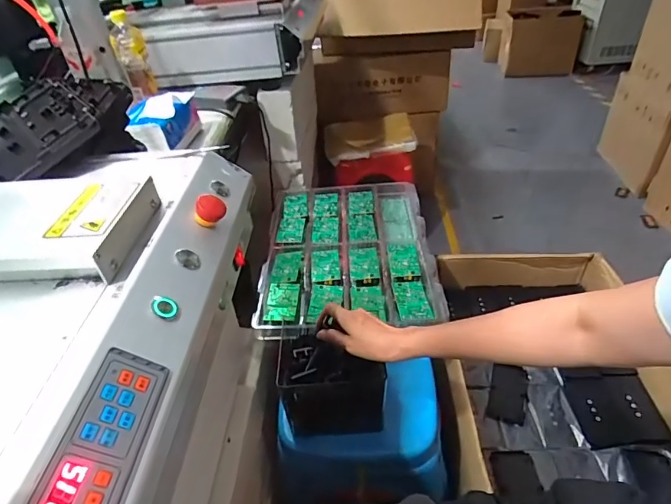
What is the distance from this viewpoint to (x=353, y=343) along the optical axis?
1.978 ft

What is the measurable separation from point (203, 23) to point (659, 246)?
1815 millimetres

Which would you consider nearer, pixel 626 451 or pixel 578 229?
pixel 626 451

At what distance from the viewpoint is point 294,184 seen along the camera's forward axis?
49.28 inches

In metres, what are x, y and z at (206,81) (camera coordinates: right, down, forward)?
(-0.307, -0.403, 1.031)

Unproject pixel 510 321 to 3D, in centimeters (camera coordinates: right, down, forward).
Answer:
(20.0, 7.9, 49.7)

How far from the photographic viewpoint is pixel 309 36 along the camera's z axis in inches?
54.02

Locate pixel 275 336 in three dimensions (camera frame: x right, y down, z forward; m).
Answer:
(-0.109, 0.155, 0.795)

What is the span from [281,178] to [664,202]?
1413 mm

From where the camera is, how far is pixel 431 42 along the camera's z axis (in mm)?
1435

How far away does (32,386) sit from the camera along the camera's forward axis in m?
0.280

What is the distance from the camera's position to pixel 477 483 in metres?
0.738

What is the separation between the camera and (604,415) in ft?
2.784

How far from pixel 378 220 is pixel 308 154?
0.497 metres

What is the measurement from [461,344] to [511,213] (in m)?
1.535

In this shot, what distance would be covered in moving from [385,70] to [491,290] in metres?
0.887

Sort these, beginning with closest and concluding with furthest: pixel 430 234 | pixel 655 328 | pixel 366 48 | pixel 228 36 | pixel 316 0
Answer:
pixel 655 328 < pixel 228 36 < pixel 316 0 < pixel 366 48 < pixel 430 234

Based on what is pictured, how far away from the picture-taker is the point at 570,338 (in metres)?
0.452

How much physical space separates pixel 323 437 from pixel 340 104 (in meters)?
1.184

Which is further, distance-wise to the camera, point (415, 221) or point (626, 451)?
point (415, 221)

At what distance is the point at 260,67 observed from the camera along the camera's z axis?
1001 mm

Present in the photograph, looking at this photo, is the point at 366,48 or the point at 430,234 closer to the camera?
the point at 366,48

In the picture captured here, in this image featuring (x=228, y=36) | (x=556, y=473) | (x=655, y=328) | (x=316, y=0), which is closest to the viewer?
(x=655, y=328)
